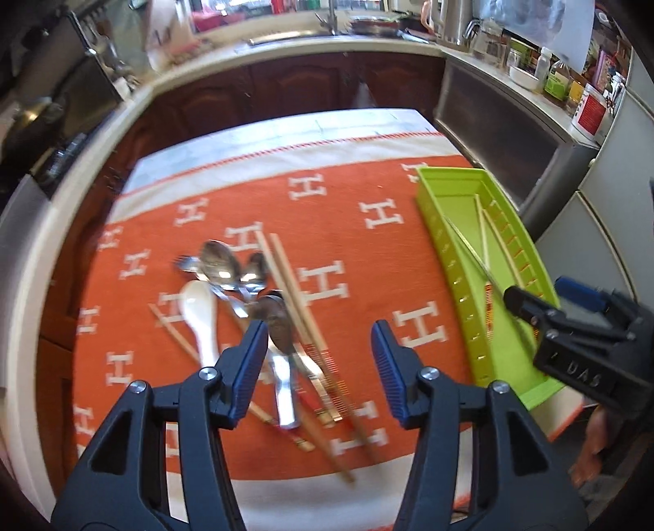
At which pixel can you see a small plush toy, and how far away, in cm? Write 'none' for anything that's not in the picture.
none

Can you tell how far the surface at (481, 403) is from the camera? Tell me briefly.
About 6.2 centimetres.

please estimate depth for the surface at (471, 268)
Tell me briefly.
It's about 25.9 centimetres away.

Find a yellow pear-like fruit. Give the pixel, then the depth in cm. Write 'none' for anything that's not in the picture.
none

